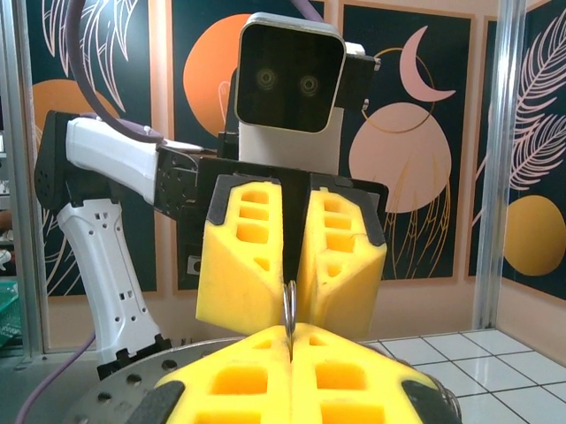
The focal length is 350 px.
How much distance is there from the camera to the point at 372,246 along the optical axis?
116 millimetres

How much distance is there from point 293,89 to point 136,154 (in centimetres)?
23.3

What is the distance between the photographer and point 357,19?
732 mm

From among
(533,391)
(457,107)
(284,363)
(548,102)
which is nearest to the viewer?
(284,363)

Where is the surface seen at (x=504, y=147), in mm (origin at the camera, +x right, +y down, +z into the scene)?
(521, -161, 813)

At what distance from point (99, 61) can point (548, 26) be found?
90.2cm

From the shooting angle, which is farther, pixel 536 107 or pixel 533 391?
pixel 536 107

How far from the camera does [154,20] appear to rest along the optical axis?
65.9cm

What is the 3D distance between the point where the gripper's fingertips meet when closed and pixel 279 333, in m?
0.01

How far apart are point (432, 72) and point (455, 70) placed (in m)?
0.06

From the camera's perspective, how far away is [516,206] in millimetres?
800

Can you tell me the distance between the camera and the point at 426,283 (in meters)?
0.85

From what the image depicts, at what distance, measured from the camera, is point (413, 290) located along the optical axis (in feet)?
2.77

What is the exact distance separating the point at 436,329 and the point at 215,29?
0.85 metres

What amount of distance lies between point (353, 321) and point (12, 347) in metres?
0.86

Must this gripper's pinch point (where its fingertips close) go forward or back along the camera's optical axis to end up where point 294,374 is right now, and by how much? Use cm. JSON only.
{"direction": "back", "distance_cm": 2.8}

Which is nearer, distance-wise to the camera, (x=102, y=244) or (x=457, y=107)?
(x=102, y=244)

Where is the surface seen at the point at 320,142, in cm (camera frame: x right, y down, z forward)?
(1.9, -3.6, 17.4)

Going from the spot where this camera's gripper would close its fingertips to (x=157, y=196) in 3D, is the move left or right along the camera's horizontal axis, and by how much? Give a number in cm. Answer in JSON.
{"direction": "left", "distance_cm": 10.8}

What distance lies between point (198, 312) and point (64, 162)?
37.5 centimetres

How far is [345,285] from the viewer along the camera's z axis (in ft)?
0.32

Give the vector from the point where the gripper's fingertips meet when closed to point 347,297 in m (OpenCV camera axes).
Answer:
(0.016, -0.011, 0.007)

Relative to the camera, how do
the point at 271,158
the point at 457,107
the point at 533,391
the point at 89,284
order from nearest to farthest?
the point at 271,158 → the point at 89,284 → the point at 533,391 → the point at 457,107

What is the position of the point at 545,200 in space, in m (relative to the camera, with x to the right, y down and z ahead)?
(0.556, -0.031, 0.733)

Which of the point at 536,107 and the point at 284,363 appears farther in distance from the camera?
the point at 536,107

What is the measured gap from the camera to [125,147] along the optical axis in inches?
13.62

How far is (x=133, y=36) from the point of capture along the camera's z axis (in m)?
0.66
